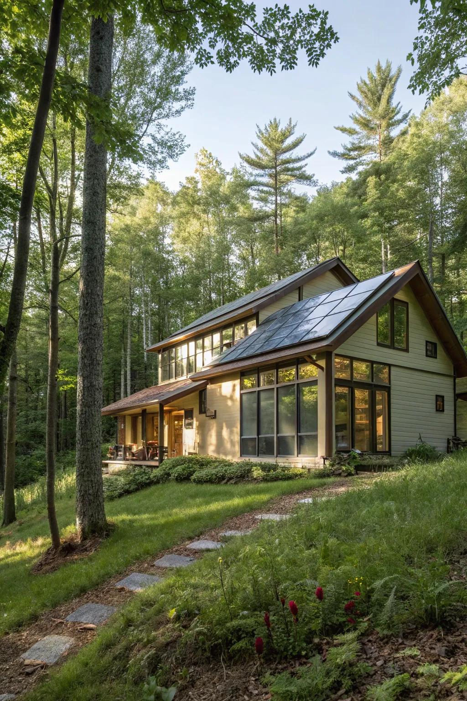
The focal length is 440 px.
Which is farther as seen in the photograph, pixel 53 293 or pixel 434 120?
pixel 434 120

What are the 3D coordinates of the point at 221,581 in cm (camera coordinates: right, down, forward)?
(-9, 172, 330)

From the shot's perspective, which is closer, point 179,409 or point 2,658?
point 2,658

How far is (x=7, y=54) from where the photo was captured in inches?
161

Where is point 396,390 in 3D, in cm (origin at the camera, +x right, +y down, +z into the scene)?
(488, 119, 1327)

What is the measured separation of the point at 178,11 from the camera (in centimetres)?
423

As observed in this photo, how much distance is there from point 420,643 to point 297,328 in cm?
1103

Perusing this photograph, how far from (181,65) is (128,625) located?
15.5 metres

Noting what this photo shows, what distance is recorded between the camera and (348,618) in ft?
8.93

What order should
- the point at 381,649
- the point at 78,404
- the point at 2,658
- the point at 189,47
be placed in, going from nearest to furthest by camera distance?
the point at 381,649 → the point at 2,658 → the point at 189,47 → the point at 78,404

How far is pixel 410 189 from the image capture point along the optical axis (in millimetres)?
23750

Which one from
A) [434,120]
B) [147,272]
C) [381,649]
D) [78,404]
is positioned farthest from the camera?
[147,272]

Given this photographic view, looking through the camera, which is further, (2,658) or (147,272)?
(147,272)

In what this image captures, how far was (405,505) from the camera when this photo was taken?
5.02 m

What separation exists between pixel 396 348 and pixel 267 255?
1604cm

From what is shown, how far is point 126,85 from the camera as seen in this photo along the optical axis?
13227mm

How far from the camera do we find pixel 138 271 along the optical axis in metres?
27.9

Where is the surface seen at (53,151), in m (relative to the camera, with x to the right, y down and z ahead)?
(-4.86, -5.36, 11.96)

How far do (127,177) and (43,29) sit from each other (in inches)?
451

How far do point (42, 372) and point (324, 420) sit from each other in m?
23.7

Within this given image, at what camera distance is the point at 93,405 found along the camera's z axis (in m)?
6.85

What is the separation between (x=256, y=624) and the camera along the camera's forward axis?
2904 mm

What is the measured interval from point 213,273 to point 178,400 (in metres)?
13.3
